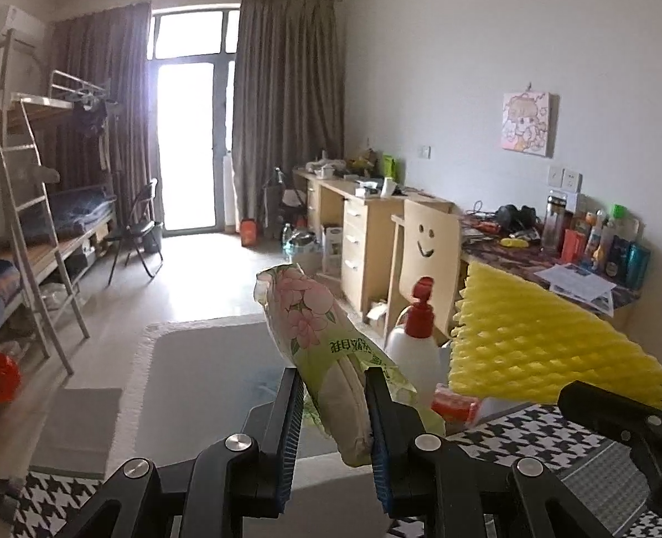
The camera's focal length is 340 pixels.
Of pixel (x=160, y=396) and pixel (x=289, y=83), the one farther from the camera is pixel (x=289, y=83).
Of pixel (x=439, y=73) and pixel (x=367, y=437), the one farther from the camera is pixel (x=439, y=73).
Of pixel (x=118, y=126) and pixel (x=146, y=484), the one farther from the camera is pixel (x=118, y=126).
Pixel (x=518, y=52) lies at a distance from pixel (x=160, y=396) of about 1.85m.
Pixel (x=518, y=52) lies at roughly 1.22m from the camera.
